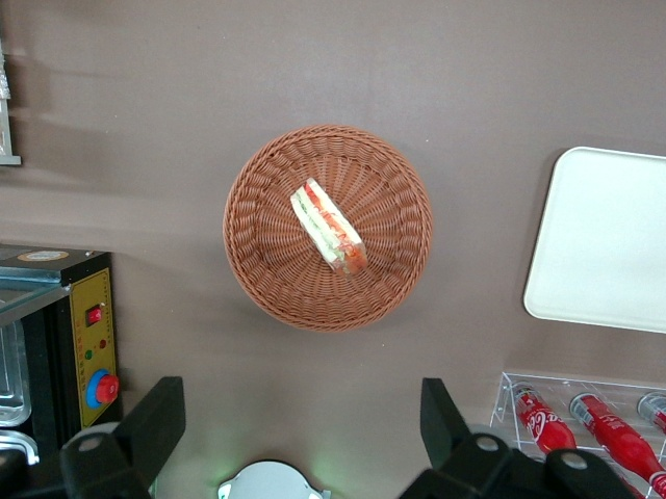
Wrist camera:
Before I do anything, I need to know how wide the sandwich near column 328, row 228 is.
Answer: 2.0 inches wide.
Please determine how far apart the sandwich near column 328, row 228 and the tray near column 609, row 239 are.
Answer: About 17.2 inches apart.
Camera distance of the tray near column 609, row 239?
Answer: Close to 24.1 inches.
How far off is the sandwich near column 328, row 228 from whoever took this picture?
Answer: Maybe 20.3 inches.
